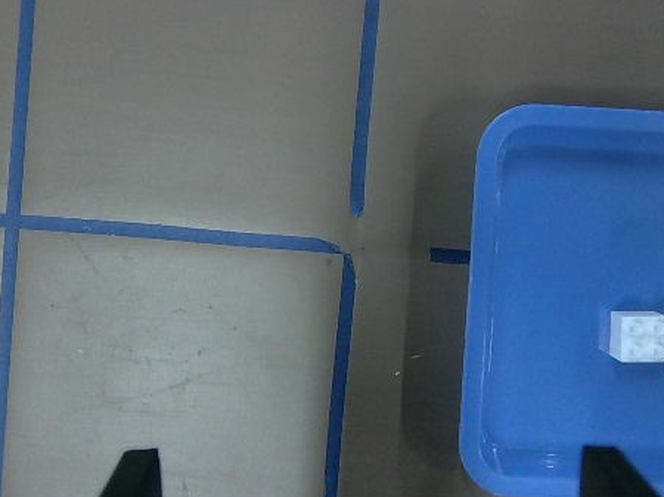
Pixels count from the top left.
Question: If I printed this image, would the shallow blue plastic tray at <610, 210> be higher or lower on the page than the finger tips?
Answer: higher

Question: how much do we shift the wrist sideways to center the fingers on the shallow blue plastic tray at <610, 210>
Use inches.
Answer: right 7.5 in

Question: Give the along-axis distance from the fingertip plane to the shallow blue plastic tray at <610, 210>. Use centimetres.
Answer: approximately 33.3 cm

